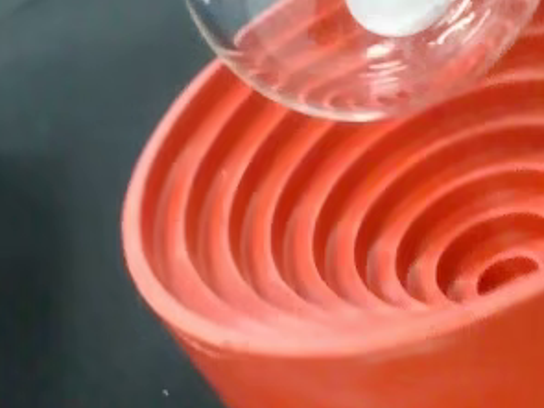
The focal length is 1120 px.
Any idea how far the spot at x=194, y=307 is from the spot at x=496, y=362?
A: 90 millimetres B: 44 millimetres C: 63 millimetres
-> B
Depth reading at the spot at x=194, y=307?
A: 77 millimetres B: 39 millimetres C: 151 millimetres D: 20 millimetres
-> C
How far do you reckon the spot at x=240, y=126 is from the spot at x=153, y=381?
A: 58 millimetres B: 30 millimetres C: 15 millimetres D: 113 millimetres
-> A
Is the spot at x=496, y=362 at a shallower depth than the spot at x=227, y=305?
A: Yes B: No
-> A
